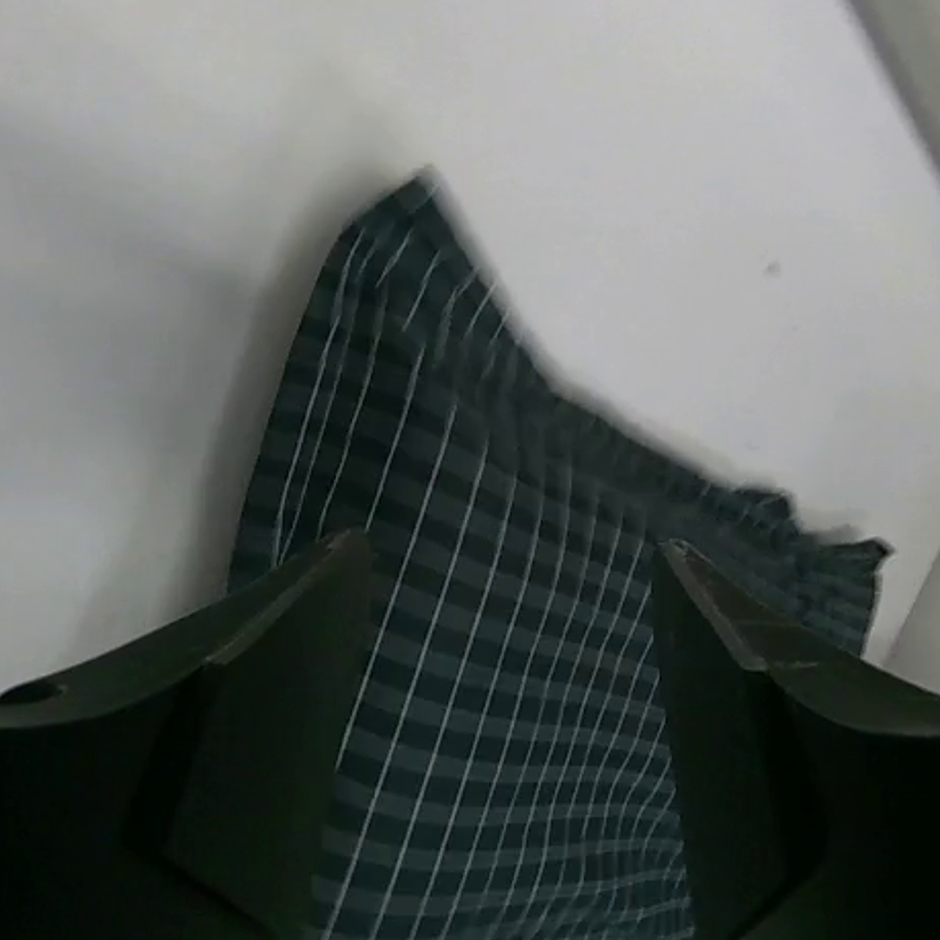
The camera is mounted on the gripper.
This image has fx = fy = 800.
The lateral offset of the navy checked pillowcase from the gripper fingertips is 0.01 m to the left.
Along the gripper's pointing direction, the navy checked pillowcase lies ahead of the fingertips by 0.03 m.
